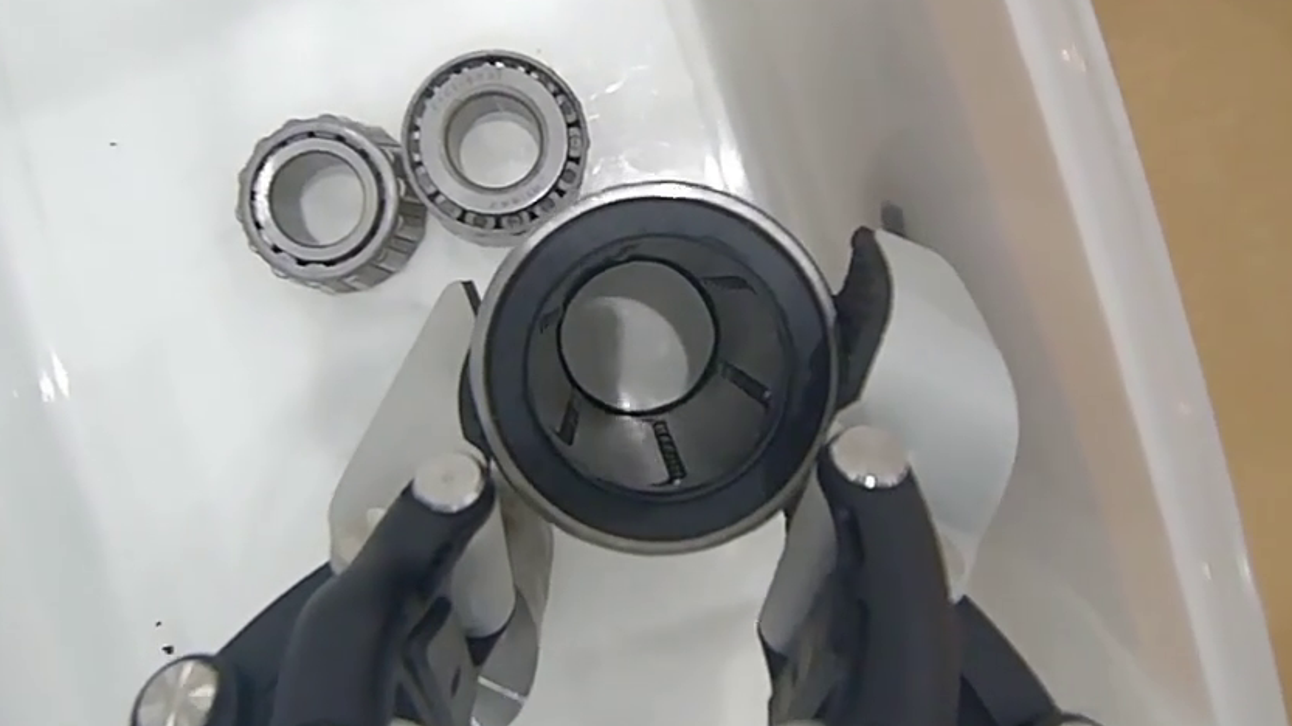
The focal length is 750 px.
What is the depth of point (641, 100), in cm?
16.9
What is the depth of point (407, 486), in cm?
9.1
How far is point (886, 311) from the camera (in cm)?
9.7
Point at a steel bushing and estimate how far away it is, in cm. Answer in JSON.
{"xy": [326, 207], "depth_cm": 16.2}
